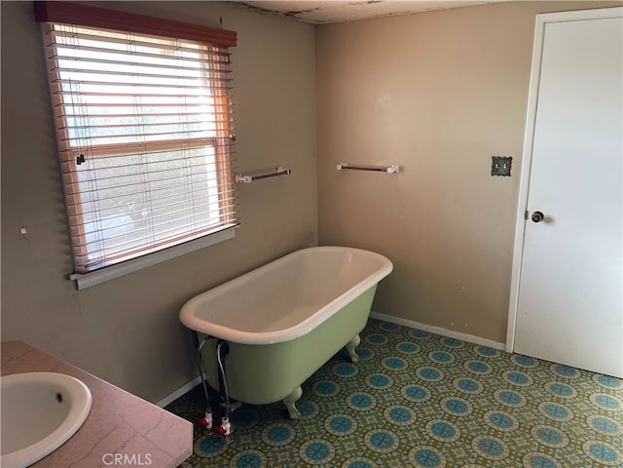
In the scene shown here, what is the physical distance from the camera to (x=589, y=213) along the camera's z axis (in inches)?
104

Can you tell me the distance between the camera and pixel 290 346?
2.22 meters

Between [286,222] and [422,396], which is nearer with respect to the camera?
[422,396]

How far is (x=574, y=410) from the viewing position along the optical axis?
249cm

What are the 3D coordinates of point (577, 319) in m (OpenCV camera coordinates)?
(1.61, 0.51, 2.80)

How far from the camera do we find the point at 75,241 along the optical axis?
199 centimetres

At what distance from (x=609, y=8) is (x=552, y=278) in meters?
1.49

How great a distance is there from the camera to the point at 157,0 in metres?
2.22

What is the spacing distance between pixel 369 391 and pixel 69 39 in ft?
7.52

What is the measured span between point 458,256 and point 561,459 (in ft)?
4.40

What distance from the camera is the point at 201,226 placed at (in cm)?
266

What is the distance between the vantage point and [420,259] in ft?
10.8

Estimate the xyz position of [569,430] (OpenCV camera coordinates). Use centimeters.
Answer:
(130, 99, 234)

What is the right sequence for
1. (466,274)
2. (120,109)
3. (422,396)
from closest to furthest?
(120,109)
(422,396)
(466,274)

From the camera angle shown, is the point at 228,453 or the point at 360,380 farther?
the point at 360,380

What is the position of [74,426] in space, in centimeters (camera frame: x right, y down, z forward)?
(-65, 52, 126)

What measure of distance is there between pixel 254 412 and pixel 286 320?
77 centimetres

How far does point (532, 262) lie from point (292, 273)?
1.56 meters

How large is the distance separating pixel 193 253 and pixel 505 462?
1.87 meters

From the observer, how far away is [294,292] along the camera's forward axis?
331 centimetres

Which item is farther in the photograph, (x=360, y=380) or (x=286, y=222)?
(x=286, y=222)

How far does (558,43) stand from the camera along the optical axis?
2.54 metres

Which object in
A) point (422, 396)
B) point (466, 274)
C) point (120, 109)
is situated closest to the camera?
point (120, 109)
